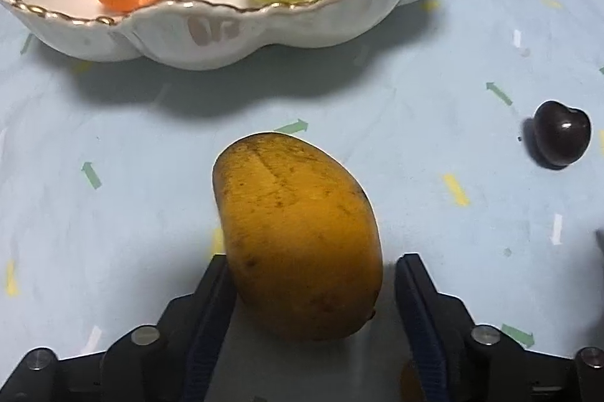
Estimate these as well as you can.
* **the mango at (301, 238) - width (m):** 0.046
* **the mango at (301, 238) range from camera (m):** 0.103
